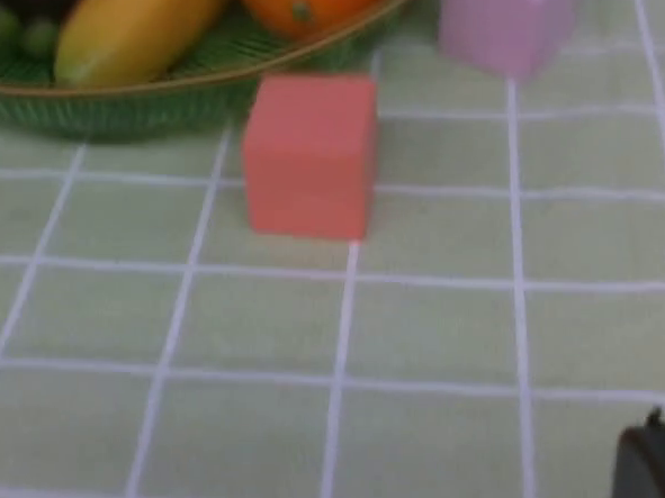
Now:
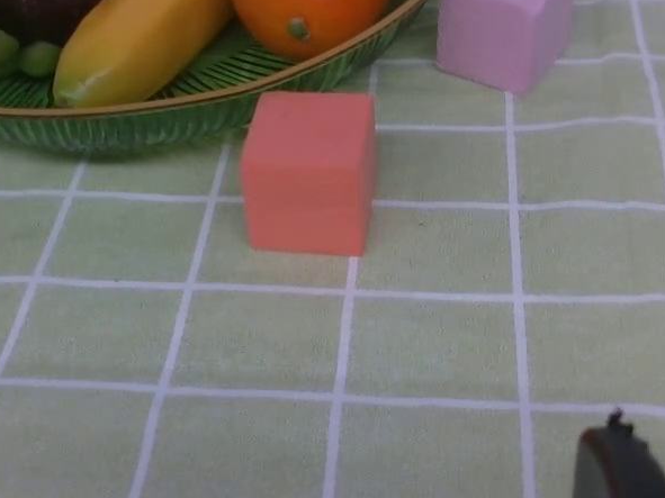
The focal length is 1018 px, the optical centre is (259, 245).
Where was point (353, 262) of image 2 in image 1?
[354, 247]
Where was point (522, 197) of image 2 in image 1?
[524, 184]
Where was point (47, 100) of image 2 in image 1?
[49, 80]
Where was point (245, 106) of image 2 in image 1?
[247, 89]
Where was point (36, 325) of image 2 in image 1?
[36, 306]
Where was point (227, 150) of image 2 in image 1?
[229, 133]
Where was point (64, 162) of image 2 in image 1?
[65, 142]
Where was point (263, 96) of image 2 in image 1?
[266, 79]
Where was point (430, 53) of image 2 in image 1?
[433, 38]
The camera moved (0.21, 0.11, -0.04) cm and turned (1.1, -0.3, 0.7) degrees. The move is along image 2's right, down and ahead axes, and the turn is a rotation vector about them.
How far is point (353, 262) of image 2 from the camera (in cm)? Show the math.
In image 1: (354, 247)
Lens distortion: small
Corrected for the turn = (354, 247) rotated by (-1.1, 0.3, -0.7) degrees = (360, 265)
Shift in x = 360 - 353 = 7 px, too small to triangulate
Depth ≈ 30.2 cm
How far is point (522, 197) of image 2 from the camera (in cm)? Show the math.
In image 1: (524, 184)
Lens distortion: small
Corrected for the turn = (524, 184) rotated by (-1.1, 0.3, -0.7) degrees = (529, 200)
Shift in x = 529 - 522 = 7 px, too small to triangulate
Depth ≈ 31.7 cm
